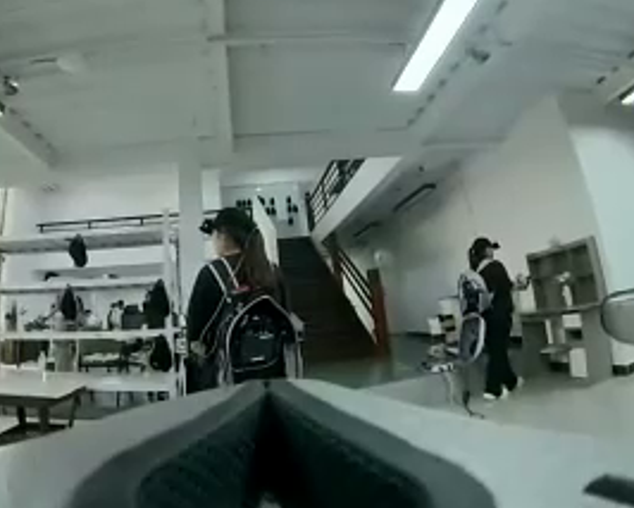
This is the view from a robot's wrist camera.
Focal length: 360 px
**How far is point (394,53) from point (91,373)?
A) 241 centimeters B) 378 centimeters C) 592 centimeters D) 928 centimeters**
B

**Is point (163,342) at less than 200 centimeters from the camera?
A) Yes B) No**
B

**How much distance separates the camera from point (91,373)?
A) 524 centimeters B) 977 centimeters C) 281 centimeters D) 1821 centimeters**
C

